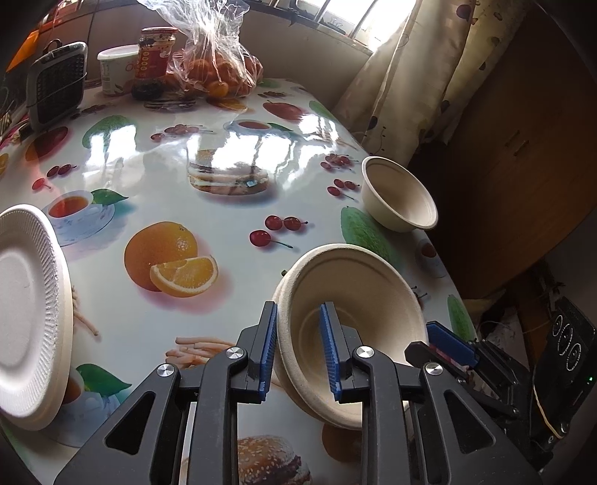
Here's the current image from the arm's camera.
Of the pair the spot at column 162, row 156 and the spot at column 451, row 199, the one farther out is the spot at column 451, row 199.
The range from the camera to the spot at column 228, row 375 is 67 mm.
Seen from the camera, the spot at column 454, row 183 lies at a depth of 768 mm.
The Euclidean distance from the beige paper bowl seen at column 358, row 299 to the spot at column 451, row 199 measures 881 mm.
The distance between the lens and the beige paper bowl seen at column 358, row 299 is 189 mm.
Checking the spot at column 230, row 136 against the curtain seen at column 422, row 75, the one with less depth is the spot at column 230, row 136.
Measured point to point, the curtain seen at column 422, row 75 and the spot at column 162, row 156 are 600 mm apart.
